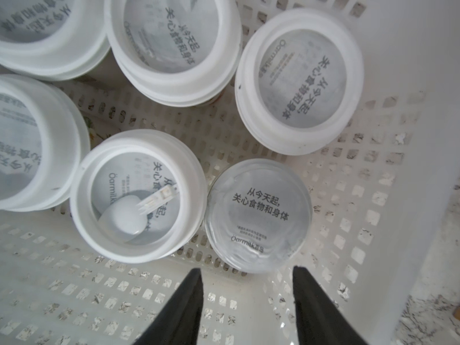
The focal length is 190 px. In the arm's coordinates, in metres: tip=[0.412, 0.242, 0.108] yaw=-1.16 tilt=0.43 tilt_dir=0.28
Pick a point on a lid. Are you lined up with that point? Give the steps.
Lid: at (258, 213)
Where the gripper would land: (241, 250)
Gap right in the picture ≈ 0.011 m
Gap up in the picture ≈ 0.023 m
Picture right, in the arm's axes = (cos(yaw), sin(yaw)) = (cos(-1.16), sin(-1.16)) = (0.399, -0.917)
Picture up, in the arm's axes = (-sin(yaw), cos(yaw)) = (0.917, 0.399)
Move = gap right × picture right + gap up × picture up = 0.011 × (0.399, -0.917) + 0.023 × (0.917, 0.399) = (0.025, -0.001) m
Target = tip + move = (0.412, 0.242) + (0.025, -0.001) = (0.437, 0.241) m
Length of the move = √(0.025² + (-0.001)²) = 0.025 m
Lined up (within 0.02 m)? 0.025 ≥ 0.02, so no
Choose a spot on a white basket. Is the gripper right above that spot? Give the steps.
White basket: at (47, 292)
Where the gripper would land: (241, 250)
Gap right in the picture ≈ -0.135 m
Gap up in the picture ≈ -0.031 m
Picture right, in the arm's axes = (cos(yaw), sin(yaw)) = (cos(-1.16), sin(-1.16)) = (0.399, -0.917)
Picture up, in the arm's axes = (-sin(yaw), cos(yaw)) = (0.917, 0.399)
Move = gap right × picture right + gap up × picture up = -0.135 × (0.399, -0.917) + (-0.031) × (0.917, 0.399) = (-0.082, 0.111) m
Target = tip + move = (0.412, 0.242) + (-0.082, 0.111) = (0.330, 0.353) m
Length of the move = √((-0.082)² + 0.111²) = 0.138 m
Lined up (within 0.02 m)? 0.138 ≥ 0.02, so no
